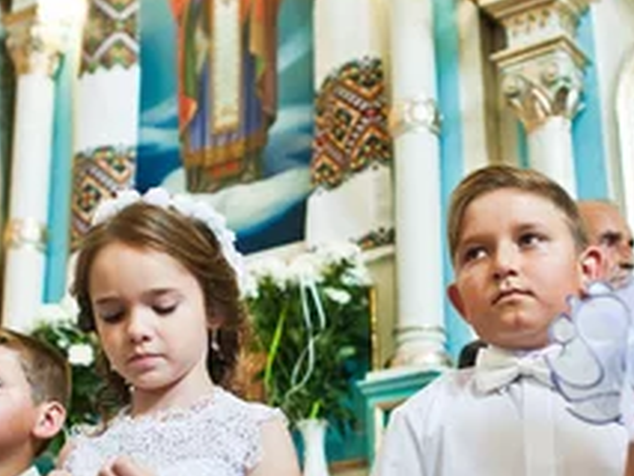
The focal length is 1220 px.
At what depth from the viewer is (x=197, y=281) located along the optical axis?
176 centimetres

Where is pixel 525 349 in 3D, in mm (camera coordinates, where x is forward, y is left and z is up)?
(1416, -244, -131)

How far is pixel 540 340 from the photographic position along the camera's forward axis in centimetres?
140

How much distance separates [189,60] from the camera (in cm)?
463

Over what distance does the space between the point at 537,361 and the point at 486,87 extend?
2390 millimetres

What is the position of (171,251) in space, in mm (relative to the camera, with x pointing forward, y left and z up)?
(1720, 200, -21)

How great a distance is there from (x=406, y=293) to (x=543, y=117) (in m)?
0.61

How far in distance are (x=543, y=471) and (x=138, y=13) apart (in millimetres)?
3862

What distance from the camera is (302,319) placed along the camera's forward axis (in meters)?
3.39

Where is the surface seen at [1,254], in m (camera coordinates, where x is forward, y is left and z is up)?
(4.93, 1.23, -0.07)

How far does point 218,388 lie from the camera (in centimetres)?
182

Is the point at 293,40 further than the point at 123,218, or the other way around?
the point at 293,40

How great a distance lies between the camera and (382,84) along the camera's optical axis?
12.9 feet

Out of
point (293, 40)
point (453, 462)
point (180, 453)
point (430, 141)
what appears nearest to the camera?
point (453, 462)

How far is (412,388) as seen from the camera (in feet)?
10.7

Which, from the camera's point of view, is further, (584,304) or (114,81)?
(114,81)

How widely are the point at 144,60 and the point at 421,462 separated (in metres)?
3.62

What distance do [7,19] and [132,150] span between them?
0.92 metres

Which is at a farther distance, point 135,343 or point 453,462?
point 135,343

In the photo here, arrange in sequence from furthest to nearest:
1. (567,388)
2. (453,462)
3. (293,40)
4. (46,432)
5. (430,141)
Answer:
(293,40) → (430,141) → (46,432) → (453,462) → (567,388)

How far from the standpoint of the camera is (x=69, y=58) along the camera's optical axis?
5.07 metres

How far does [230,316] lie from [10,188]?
3292mm

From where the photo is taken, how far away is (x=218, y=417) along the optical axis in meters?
1.66
